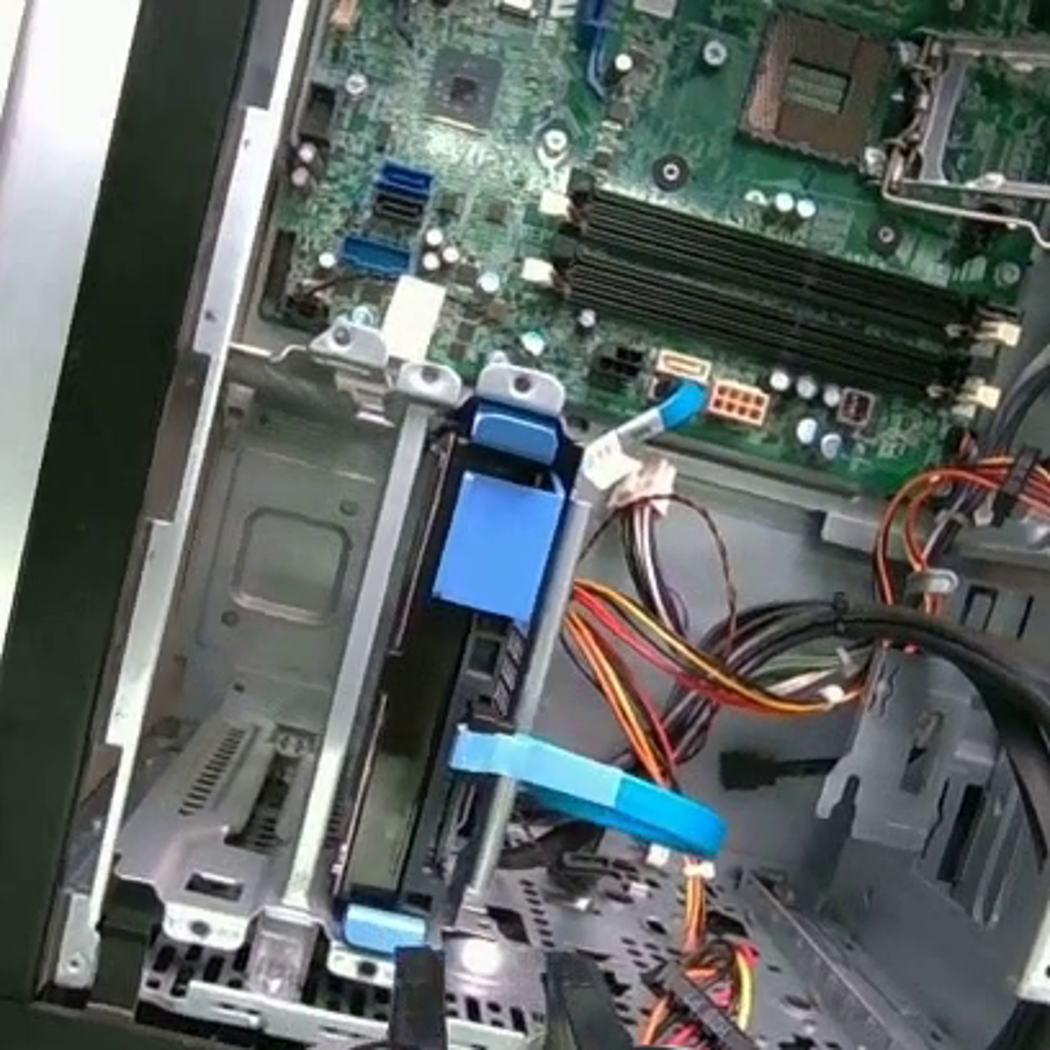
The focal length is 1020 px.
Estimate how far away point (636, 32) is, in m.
0.32
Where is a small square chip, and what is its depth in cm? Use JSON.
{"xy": [822, 75], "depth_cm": 32.6}
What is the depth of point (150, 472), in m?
0.18
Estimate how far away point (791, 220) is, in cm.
33.0
